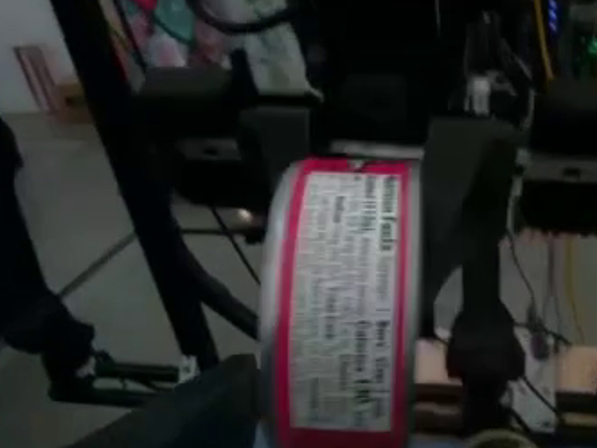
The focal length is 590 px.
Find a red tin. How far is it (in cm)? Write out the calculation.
Pixel: (338, 312)
Edges: (259, 309), (415, 316)
Size in the image = sqrt((415 - 259)^2 + (316 - 309)^2) = 156 px
Real size ≈ 3.0 cm
Distance from the camera = focal length * real size / size in the image = 590 * 3.0 / 156 = 11.3 cm
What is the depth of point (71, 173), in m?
4.079
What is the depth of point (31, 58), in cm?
446.8
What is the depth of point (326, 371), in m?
0.113
